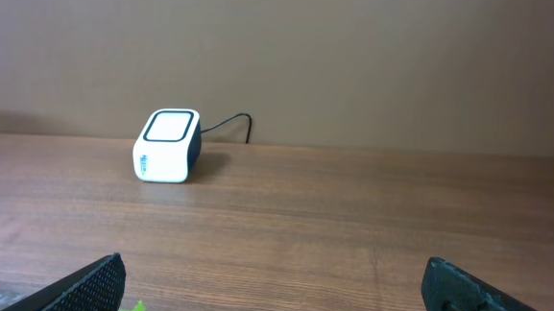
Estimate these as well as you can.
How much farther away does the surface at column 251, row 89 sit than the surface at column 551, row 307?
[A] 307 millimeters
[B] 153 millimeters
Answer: A
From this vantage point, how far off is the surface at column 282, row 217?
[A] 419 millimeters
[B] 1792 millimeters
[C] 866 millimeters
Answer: A
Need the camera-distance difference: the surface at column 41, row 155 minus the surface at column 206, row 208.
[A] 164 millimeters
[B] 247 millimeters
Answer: A
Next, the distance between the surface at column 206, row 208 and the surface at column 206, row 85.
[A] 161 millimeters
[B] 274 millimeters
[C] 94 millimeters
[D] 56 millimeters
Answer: B
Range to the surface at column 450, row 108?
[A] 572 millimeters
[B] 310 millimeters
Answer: A
